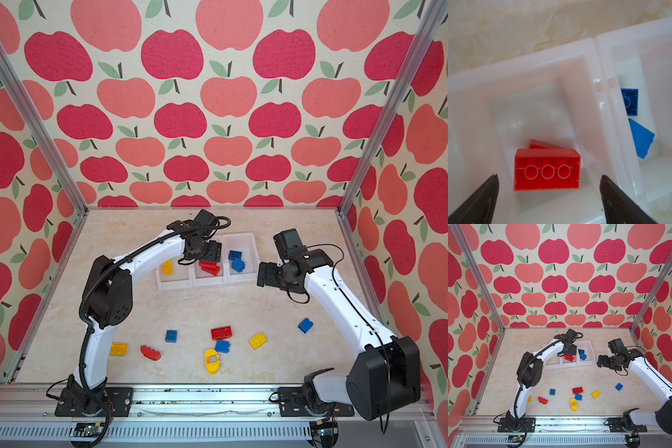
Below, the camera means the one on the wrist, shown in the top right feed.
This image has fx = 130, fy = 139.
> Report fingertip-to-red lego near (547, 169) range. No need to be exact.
I estimate 3 centimetres.
